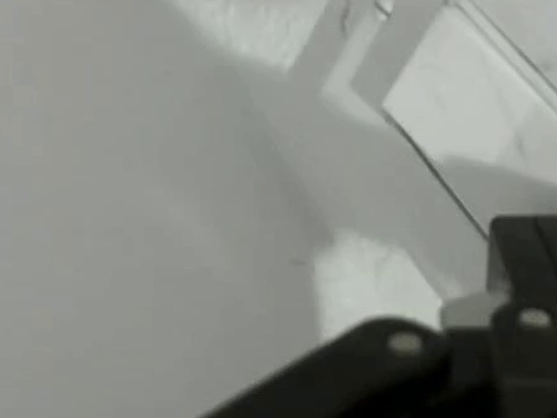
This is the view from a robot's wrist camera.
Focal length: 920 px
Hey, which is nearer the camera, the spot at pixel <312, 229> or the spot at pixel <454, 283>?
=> the spot at pixel <454, 283>
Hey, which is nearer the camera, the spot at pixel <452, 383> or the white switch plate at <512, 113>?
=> the spot at pixel <452, 383>
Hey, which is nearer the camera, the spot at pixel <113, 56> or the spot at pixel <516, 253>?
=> the spot at pixel <516, 253>
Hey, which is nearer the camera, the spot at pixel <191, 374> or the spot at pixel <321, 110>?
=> the spot at pixel <191, 374>
